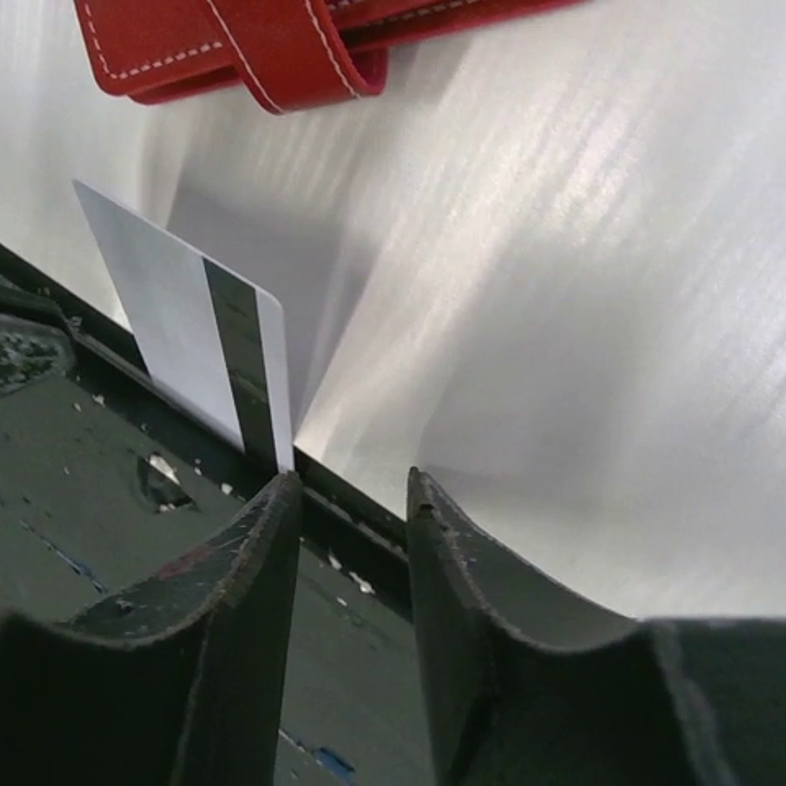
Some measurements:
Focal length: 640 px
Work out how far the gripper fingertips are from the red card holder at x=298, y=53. 89 millimeters
